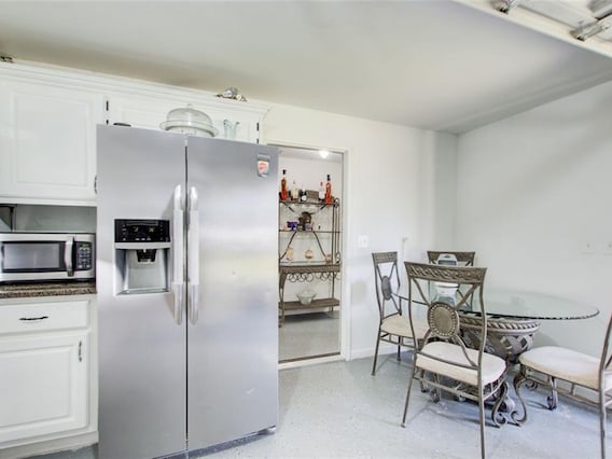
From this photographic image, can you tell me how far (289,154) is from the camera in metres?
4.39

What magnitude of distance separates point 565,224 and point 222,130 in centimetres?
291

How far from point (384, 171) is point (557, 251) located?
1697mm

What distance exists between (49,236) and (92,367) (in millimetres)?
850

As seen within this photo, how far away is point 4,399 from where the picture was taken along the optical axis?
1636 millimetres

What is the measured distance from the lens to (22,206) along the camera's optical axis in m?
2.12

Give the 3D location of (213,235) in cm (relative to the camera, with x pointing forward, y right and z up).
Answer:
(173, -52, -3)

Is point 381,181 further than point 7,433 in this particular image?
Yes

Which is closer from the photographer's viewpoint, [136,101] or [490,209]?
[136,101]

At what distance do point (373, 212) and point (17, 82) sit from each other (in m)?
2.90

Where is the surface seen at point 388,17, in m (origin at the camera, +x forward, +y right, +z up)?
(1.59, 0.44, 1.12)

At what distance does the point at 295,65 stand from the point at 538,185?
2379 millimetres

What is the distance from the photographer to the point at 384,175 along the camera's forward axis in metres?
3.25

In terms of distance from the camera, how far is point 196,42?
1857 millimetres

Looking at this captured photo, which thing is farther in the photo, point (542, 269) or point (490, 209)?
point (490, 209)

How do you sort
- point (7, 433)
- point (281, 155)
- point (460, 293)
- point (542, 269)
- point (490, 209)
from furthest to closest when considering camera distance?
point (281, 155), point (490, 209), point (542, 269), point (460, 293), point (7, 433)

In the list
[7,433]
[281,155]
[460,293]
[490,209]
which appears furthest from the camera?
[281,155]

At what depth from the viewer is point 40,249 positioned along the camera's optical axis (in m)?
1.88

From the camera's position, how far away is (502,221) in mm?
3020

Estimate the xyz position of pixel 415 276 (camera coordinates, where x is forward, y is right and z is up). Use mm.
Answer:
(1934, 710, -304)

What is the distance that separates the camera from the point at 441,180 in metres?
3.51

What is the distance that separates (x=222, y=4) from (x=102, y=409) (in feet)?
7.11

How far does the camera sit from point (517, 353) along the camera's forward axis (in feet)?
6.91
